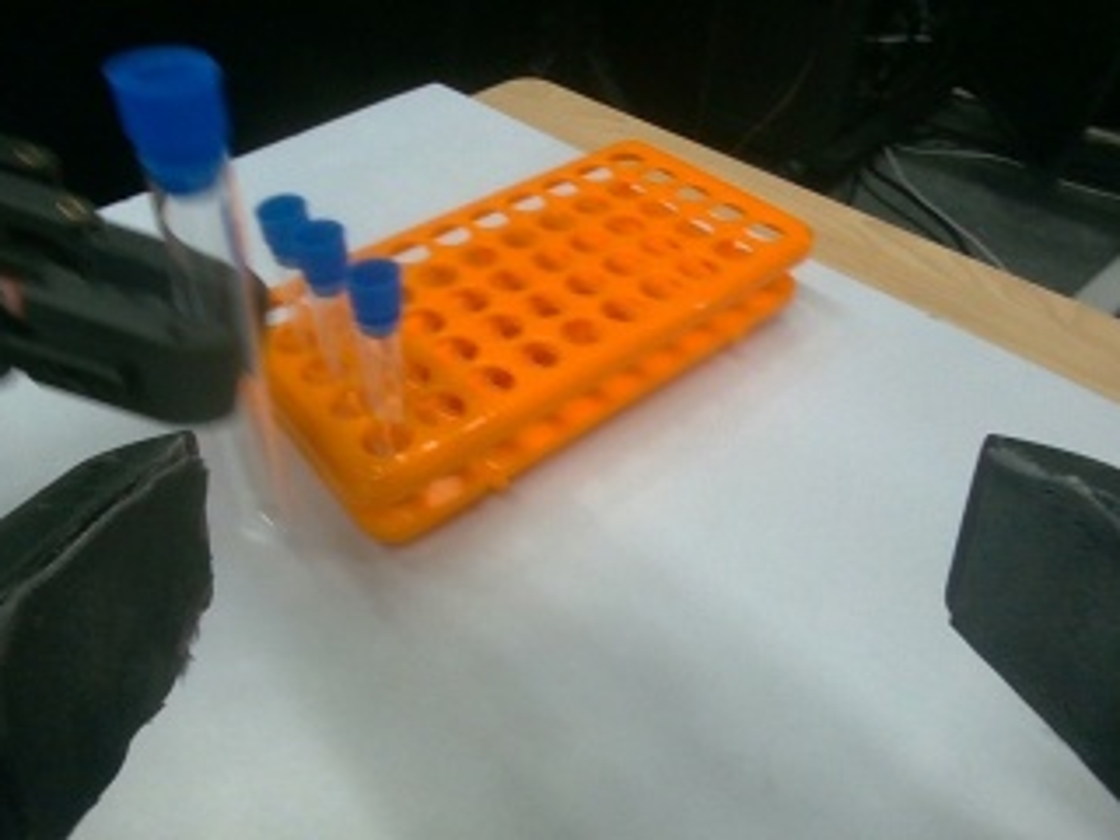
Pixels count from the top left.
If the blue-capped test tube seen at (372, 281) started tipping sideways toward the blue cap seen at (162, 78), which side of the blue-capped test tube, left or right as the camera sees it, would need a brace? left
One statement says the blue-capped test tube is right of the image centre; another says it is left. Which should be rejected, the second or the first? the first
With view-space z negative in front of the camera, would the blue cap seen at (162, 78) or the blue-capped test tube have a z of greater magnitude? Answer the blue cap seen at (162, 78) or the blue-capped test tube. the blue-capped test tube
If this photo were rotated 180 degrees, which would then sit nearer the top edge, the blue-capped test tube or the blue cap seen at (162, 78)? the blue-capped test tube
